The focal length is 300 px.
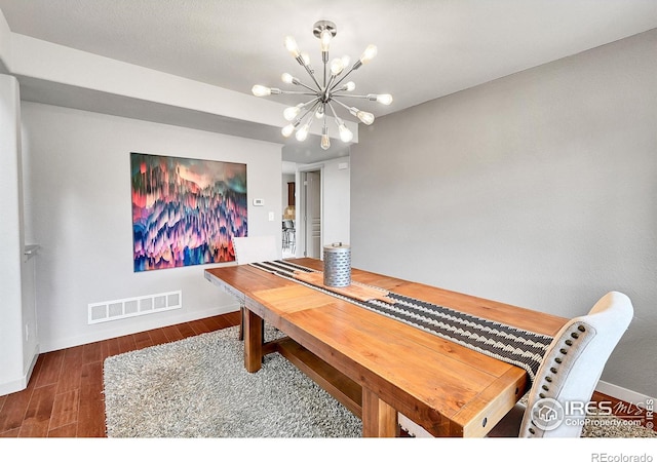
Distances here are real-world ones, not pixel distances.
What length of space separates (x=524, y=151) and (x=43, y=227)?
13.2 feet

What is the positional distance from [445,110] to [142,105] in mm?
2741

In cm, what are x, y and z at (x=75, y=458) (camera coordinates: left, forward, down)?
(58, 69, 53)

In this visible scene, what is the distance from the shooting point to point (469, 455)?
68 cm

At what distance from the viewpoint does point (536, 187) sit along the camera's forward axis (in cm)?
233

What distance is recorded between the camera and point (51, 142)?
253cm

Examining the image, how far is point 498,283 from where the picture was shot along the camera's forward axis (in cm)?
257

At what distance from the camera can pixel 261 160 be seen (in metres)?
3.75

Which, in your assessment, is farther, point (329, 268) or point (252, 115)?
point (252, 115)

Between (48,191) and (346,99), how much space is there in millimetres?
2757

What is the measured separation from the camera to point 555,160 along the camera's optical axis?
223 cm

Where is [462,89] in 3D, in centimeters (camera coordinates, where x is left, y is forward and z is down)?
(-123, 274, -129)

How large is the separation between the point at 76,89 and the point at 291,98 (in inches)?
66.9

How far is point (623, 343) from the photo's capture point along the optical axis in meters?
1.98

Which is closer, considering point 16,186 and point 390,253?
point 16,186

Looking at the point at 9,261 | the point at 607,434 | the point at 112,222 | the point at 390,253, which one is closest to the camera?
the point at 607,434

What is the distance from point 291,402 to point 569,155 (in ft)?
8.45

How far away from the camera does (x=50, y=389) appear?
6.68ft

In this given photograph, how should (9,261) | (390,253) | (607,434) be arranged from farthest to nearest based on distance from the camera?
1. (390,253)
2. (9,261)
3. (607,434)

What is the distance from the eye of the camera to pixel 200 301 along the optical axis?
3.36m

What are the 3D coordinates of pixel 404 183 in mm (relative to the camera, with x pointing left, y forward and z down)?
(-845, 3297, -527)

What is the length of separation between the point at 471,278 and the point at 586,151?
1291mm

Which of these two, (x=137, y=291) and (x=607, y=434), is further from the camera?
(x=137, y=291)
